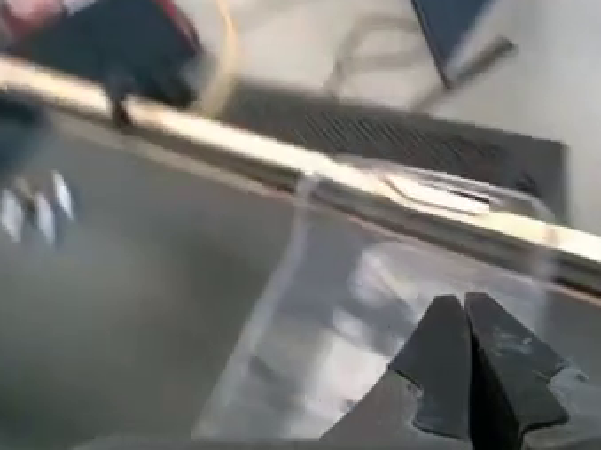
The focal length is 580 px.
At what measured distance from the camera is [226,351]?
0.47m

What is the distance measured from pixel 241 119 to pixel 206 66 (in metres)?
1.10

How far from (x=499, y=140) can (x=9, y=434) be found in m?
0.64

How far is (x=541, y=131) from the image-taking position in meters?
1.41

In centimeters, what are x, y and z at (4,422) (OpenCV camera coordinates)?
(-24.5, 16.7, 53.2)

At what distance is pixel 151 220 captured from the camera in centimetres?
57.6

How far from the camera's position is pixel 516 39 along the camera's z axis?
61.77 inches

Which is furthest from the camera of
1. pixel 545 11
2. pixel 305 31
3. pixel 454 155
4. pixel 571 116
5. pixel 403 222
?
pixel 305 31

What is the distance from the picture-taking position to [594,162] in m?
1.31

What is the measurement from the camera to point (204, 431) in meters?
0.45

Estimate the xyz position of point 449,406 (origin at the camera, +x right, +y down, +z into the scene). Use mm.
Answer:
(17, 21, 63)

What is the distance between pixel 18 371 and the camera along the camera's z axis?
55.3 cm

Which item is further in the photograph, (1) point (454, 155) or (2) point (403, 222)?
(1) point (454, 155)

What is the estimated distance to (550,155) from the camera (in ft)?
2.39

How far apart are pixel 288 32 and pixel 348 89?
373 mm

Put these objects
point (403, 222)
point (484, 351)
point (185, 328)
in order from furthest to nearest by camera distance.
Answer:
point (185, 328) → point (403, 222) → point (484, 351)

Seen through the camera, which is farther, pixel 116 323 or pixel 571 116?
pixel 571 116

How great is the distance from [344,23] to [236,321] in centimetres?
157.5

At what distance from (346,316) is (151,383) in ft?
0.56

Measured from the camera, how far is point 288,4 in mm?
2026

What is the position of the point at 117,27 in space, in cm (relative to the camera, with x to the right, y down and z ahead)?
(-44.2, -49.0, 152.0)

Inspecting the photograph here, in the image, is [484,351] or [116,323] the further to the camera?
[116,323]

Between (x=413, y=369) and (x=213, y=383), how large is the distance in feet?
1.36
